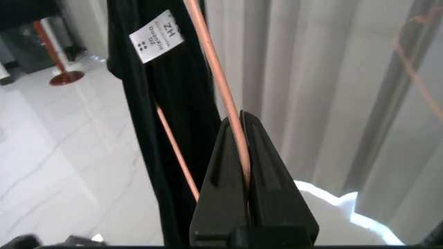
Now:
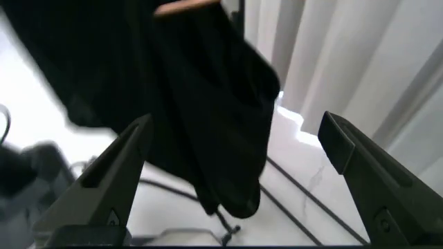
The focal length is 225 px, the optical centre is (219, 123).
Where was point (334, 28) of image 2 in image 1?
[294, 88]
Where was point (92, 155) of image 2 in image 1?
[69, 233]
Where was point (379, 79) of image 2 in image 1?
[340, 128]
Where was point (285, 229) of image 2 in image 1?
out of view
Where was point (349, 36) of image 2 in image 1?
[307, 94]
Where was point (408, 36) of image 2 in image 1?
[353, 92]
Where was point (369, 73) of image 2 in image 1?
[331, 123]
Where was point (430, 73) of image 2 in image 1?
[378, 121]
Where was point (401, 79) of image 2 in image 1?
[357, 126]
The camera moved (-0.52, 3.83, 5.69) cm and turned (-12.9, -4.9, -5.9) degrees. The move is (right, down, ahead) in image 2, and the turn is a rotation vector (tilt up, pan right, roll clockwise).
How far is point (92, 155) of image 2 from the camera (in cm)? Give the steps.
Match in image 1: (69, 233)
Lens distortion: small
Without the rotation = (69, 233) rotated by (12.9, 4.9, 5.9) degrees = (98, 159)
Parallax in x = 98 - 92 = 6 px, too small to triangulate
Depth by eye ~ 121.9 cm
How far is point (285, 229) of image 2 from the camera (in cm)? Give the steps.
Match in image 1: out of view, so can't triangulate
Depth by eye ~ 97.1 cm
